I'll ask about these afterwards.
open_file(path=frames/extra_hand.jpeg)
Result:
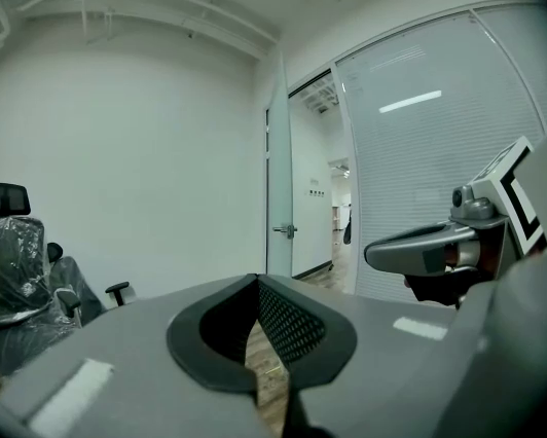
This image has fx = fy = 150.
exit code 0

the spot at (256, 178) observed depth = 159 centimeters
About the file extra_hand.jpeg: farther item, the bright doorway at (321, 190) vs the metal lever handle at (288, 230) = The bright doorway
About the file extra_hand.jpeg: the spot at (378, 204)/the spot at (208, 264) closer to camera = The spot at (378, 204)
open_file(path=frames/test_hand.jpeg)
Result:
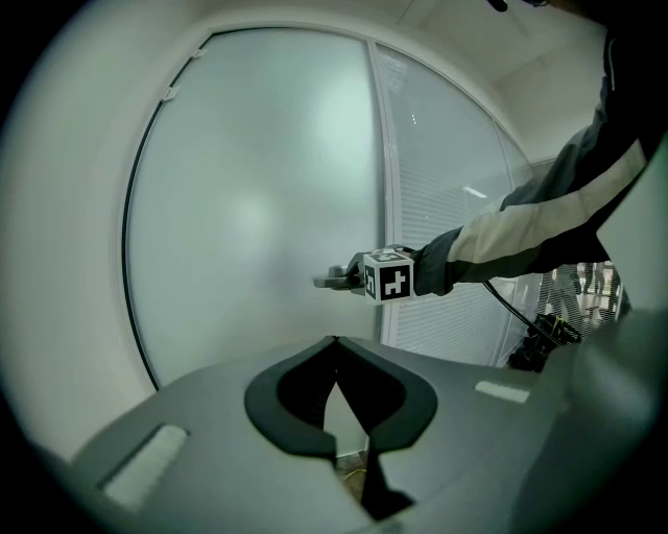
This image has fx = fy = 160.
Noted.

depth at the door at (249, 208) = 36 centimeters
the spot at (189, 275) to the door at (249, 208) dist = 24 centimeters
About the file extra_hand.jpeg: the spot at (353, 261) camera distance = 91 centimeters
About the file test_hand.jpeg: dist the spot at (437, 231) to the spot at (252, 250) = 61 centimeters
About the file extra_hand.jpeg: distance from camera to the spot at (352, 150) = 88 centimeters
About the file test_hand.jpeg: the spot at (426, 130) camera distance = 47 centimeters
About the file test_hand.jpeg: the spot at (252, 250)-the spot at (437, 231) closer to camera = The spot at (252, 250)
